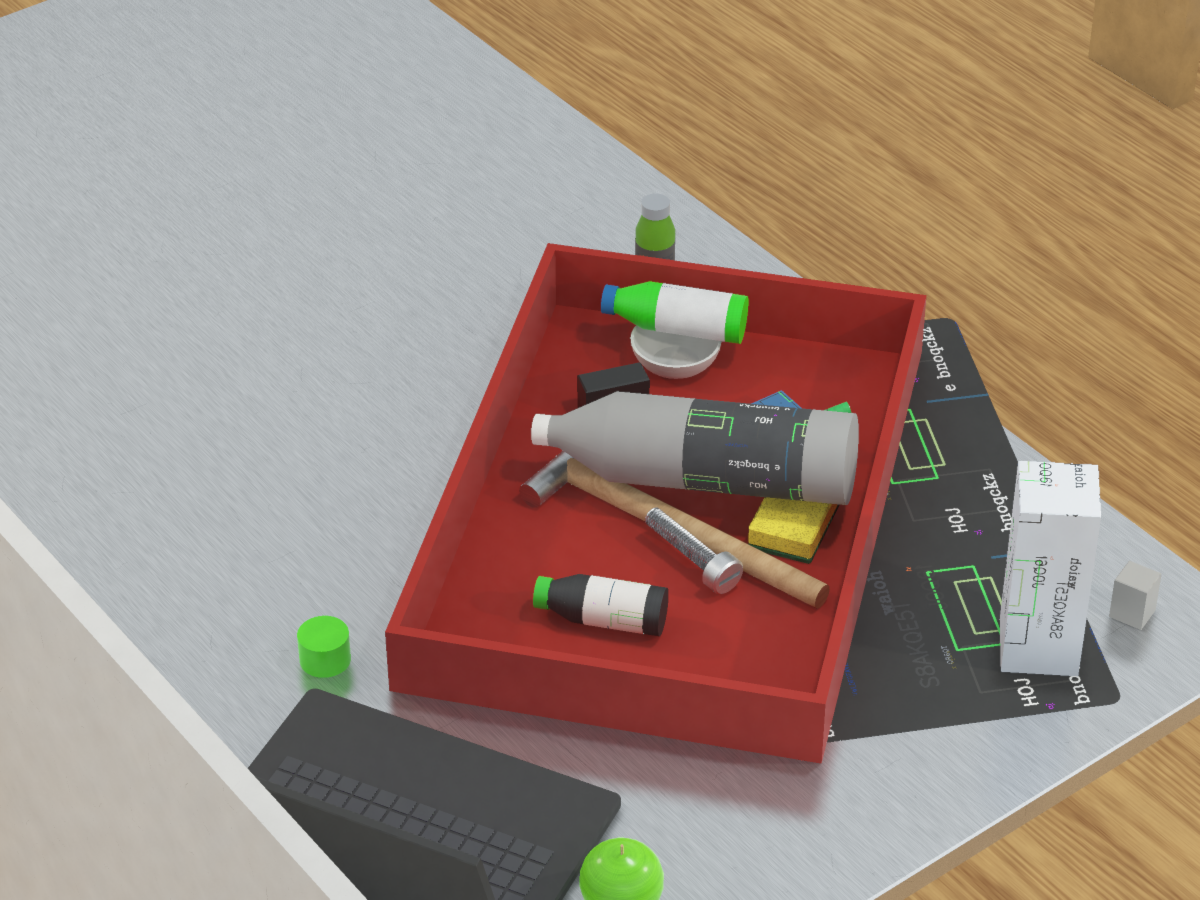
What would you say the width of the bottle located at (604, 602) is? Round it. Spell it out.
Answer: Five centimetres.
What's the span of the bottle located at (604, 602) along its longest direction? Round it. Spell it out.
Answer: Thirteen centimetres.
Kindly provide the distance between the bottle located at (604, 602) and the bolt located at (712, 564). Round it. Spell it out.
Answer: Eleven centimetres.
